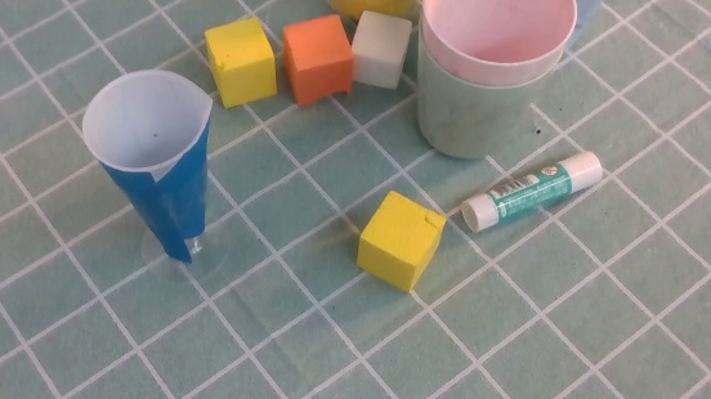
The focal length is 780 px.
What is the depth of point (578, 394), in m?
0.419
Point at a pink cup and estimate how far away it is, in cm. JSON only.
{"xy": [497, 14], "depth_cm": 43.9}
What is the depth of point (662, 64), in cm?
51.3
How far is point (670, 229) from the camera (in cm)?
46.1
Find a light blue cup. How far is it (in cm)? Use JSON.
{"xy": [146, 125], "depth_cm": 38.2}
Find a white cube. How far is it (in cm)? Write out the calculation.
Pixel: (383, 35)
Edge pixels: (371, 83), (386, 15)
Span in the image = √((386 − 371)² + (83 − 15)²) = 70 px
Real span ≈ 4.2 cm
Depth = focal length × real span ÷ span in the image = 780 × 4.2 ÷ 70 = 46.8 cm
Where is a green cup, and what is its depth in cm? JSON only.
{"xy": [469, 119], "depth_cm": 42.9}
